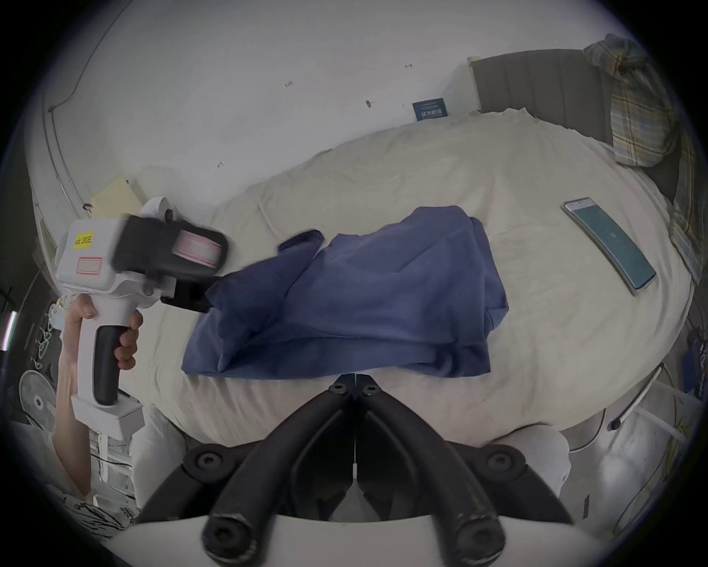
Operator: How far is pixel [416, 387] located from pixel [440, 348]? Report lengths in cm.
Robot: about 3.9 cm
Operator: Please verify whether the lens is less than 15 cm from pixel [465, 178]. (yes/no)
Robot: no
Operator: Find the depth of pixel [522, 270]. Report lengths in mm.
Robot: about 164 mm
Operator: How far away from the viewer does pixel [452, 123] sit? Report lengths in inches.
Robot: about 22.5 in
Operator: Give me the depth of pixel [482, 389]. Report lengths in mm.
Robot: about 126 mm
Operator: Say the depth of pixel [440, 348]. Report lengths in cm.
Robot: about 13.5 cm
